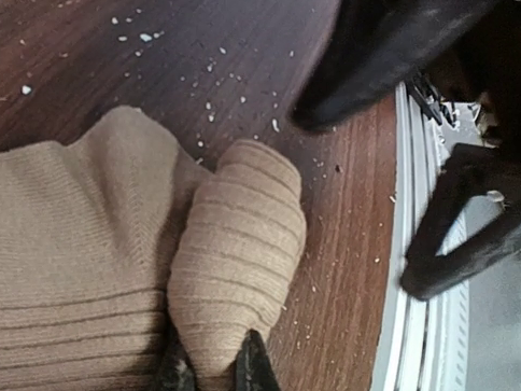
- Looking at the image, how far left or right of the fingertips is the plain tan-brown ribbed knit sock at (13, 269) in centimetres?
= left 4.8
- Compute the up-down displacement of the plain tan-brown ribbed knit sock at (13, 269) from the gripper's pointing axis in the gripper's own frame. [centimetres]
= up 3.2
